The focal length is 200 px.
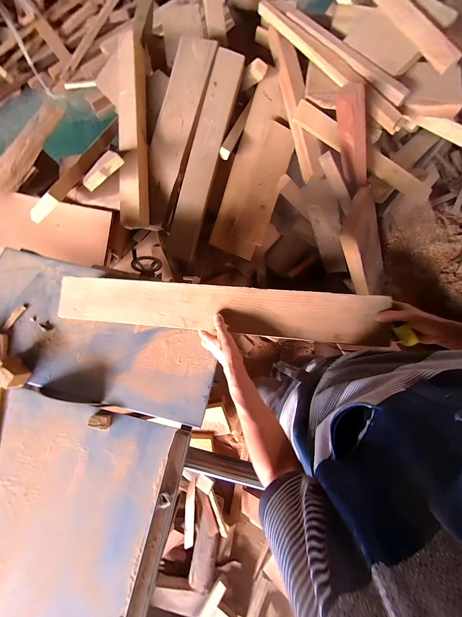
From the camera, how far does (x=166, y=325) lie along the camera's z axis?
542 mm

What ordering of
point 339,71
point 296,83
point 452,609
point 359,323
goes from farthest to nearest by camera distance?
point 296,83, point 339,71, point 359,323, point 452,609

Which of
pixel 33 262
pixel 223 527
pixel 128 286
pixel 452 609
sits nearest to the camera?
pixel 452 609

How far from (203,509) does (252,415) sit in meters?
1.08

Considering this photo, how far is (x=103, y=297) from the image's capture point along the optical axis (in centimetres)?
57.0

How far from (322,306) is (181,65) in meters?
1.21

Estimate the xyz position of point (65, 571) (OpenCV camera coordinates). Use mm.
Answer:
(-426, 677, 523)

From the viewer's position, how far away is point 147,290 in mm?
557

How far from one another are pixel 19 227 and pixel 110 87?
2.703ft

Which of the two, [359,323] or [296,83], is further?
[296,83]

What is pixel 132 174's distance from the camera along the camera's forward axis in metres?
0.88

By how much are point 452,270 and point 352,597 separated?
1.76 m

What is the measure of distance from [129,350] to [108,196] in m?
0.86

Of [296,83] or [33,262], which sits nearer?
[33,262]

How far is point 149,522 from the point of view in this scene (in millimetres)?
539

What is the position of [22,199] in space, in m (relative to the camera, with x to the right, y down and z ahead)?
(-1.079, -0.560, 1.051)

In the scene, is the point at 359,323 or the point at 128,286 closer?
the point at 359,323

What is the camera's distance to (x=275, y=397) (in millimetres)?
596

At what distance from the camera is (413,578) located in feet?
0.41

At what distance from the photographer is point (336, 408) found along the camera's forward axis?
0.31 metres

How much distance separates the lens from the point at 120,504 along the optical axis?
1.817ft

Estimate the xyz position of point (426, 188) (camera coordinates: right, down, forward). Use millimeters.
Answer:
(1033, -633, 1074)

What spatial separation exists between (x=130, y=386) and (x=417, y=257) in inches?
69.80
